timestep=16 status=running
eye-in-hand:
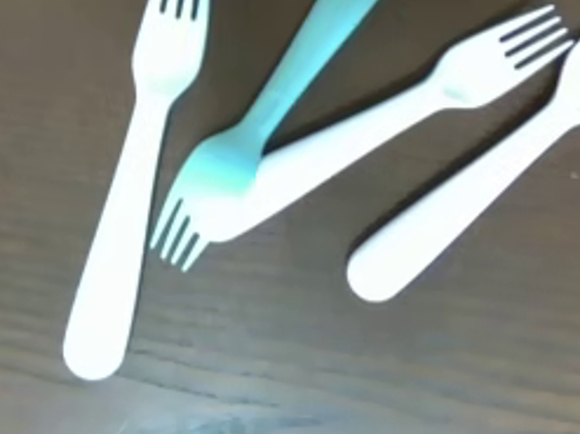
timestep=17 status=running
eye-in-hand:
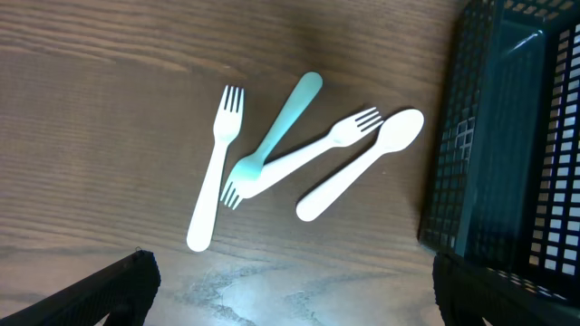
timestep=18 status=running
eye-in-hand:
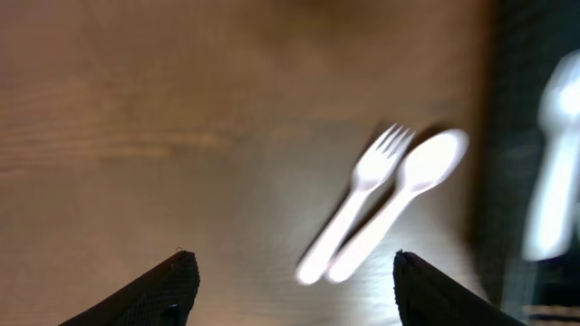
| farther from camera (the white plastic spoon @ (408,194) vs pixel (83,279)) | Pixel (83,279) |
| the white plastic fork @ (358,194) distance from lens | 24.8 cm |
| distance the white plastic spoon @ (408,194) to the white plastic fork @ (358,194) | 4.0 cm |
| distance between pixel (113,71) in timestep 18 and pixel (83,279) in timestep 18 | 22.5 cm |
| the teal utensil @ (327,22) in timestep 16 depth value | 29.2 cm |
